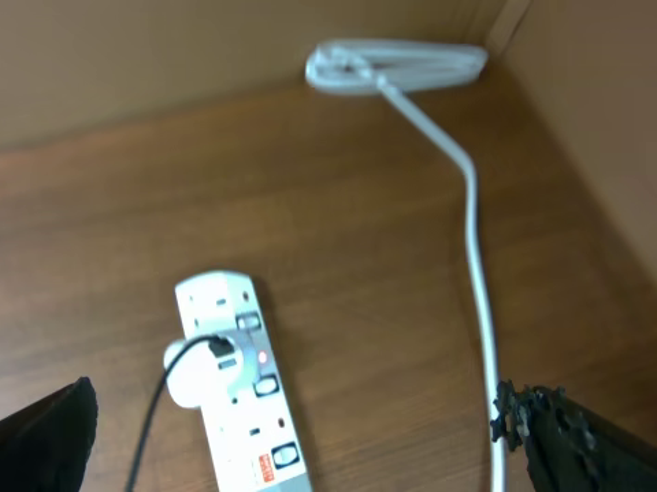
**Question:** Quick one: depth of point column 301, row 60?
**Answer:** Around 0.510 meters.

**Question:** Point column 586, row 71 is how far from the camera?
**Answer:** Around 0.466 meters.

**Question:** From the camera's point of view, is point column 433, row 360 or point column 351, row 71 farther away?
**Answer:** Point column 351, row 71.

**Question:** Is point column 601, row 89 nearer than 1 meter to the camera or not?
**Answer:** Yes.

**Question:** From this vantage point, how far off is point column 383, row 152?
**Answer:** Around 0.491 meters.

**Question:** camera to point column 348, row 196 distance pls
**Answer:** Around 0.464 meters.

